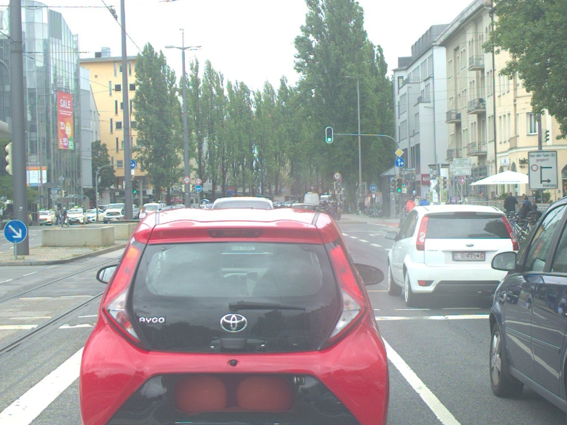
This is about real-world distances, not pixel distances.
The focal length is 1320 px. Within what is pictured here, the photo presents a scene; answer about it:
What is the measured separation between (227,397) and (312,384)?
0.44 metres

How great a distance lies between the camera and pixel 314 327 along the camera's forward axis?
655cm

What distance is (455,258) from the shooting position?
1786 cm

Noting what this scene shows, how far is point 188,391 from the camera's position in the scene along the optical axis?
21.4 feet

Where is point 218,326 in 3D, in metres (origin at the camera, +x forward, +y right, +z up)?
(6.52, -0.32, -0.56)

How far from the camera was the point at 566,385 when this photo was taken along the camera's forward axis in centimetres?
695

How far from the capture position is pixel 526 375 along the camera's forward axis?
9.49m

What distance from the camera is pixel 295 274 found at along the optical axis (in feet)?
21.3

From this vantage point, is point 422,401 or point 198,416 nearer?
point 198,416

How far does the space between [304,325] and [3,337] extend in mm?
8669

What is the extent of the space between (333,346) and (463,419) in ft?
9.45

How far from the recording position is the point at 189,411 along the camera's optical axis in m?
6.45

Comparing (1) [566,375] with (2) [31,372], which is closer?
(1) [566,375]

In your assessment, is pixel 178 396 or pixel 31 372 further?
pixel 31 372

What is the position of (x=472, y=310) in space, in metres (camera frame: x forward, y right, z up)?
(18.25, 2.62, -1.35)

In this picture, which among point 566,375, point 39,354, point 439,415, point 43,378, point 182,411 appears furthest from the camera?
point 39,354

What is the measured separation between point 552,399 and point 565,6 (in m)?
39.4

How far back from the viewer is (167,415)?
6.40m

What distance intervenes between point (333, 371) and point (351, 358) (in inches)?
4.3

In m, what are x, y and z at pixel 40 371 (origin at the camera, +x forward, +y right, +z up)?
(11.53, -2.13, -1.39)

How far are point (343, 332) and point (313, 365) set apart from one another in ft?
0.72

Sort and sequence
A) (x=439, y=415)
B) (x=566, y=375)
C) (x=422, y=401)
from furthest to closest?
1. (x=422, y=401)
2. (x=439, y=415)
3. (x=566, y=375)

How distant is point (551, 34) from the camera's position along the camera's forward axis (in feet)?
128
